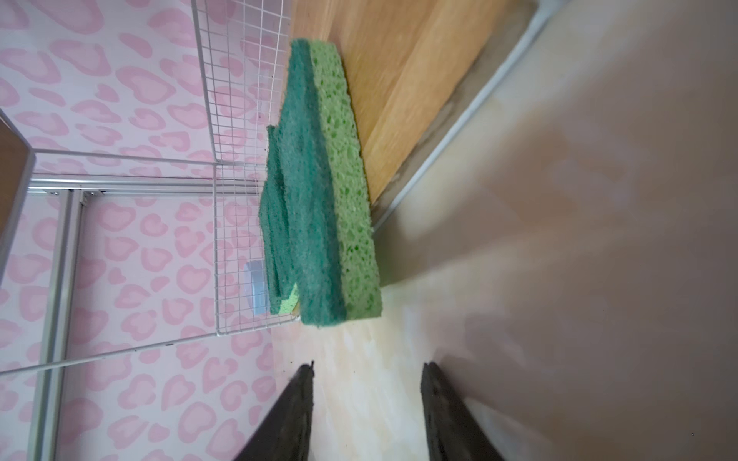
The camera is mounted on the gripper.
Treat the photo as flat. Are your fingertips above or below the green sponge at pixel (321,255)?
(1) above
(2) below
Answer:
2
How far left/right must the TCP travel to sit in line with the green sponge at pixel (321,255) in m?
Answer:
0.017 meters to the left
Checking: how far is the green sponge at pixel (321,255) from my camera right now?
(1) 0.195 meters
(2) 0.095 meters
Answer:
2
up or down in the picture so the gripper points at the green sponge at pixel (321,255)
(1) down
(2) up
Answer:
2
